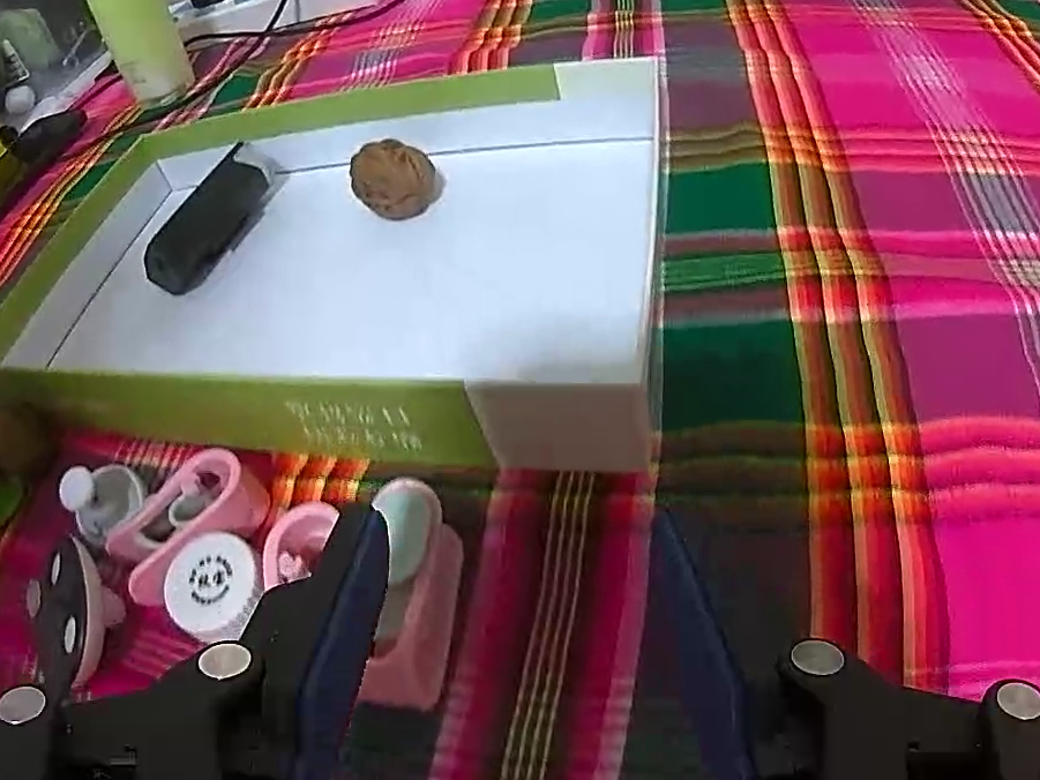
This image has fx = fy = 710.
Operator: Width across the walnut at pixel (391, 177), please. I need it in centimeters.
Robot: 3.2 cm or so.
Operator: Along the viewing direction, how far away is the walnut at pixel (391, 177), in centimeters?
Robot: 24.1 cm from the camera.
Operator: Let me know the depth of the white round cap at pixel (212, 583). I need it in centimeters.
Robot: Looks like 15.0 cm.
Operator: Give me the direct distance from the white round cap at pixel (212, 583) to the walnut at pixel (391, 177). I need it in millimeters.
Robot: My estimate is 149 mm.
